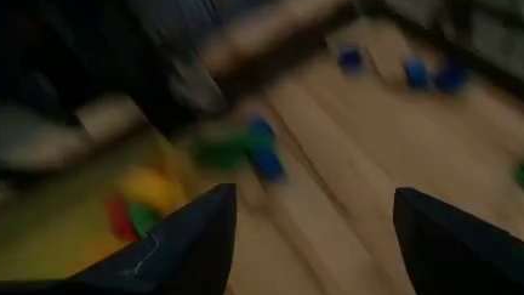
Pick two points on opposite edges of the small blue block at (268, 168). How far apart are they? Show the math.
Actual span ≈ 4.1 cm
Opposite edges: (259, 149), (274, 179)
Span in the image = √((274 - 259)² + (179 - 149)²) = 34 px
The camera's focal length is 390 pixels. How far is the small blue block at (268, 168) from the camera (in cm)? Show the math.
Depth = focal length × actual span / span in the image = 390 × 4.1 / 34 = 47.0 cm
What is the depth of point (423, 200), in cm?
9.4
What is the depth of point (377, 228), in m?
0.402
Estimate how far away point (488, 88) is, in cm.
47.9
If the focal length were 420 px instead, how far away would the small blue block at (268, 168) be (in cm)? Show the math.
Depth = focal length × actual span / span in the image = 420 × 4.1 / 34 = 50.6 cm
